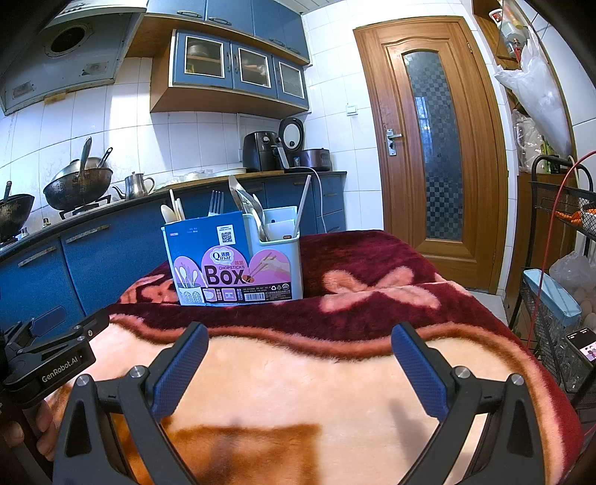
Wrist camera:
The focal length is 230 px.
### I'd like the distance from the camera to the spot at pixel 225,101. Use inches. Roughly is fine.
42 inches.

### In terms of distance to the camera, which is greater: the spot at pixel 440,229 or the spot at pixel 154,347?
The spot at pixel 440,229.

### What's the 3D distance the spot at pixel 440,229 to the spot at pixel 225,101 (inches)? Roughly is fine.
60 inches.

### distance from camera to the spot at pixel 379,205 (inches)? Roughly is fine.
58 inches.

### Work out how far the spot at pixel 379,205 is from the spot at pixel 130,132. Use inches. Roughly is fine.
63 inches.

### The spot at pixel 381,323 or the spot at pixel 258,70, which one's closer?
The spot at pixel 381,323.

